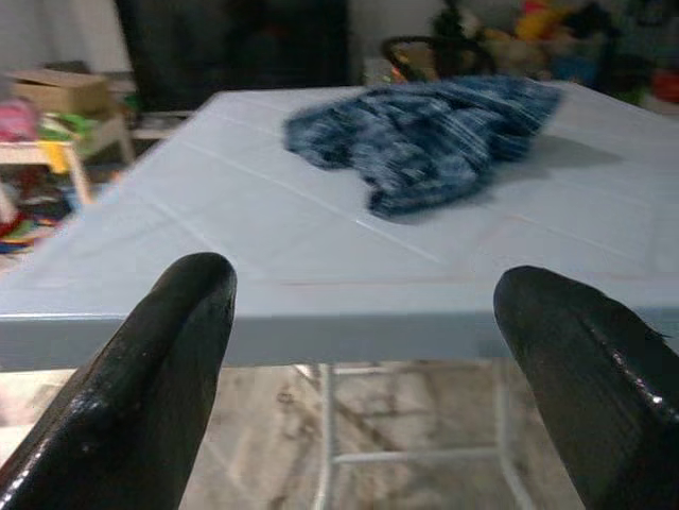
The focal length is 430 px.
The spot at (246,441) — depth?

1.004 metres

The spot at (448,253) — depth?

0.320 metres

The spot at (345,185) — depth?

0.435 metres

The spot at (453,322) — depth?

0.261 metres

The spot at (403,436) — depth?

1.004 metres

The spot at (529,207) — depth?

0.389 metres

